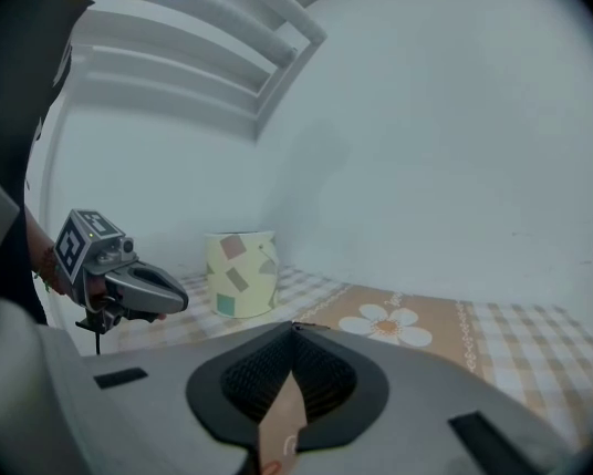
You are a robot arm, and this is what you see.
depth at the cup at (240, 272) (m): 0.34
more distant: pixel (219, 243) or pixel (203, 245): pixel (203, 245)
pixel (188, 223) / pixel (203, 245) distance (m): 0.12
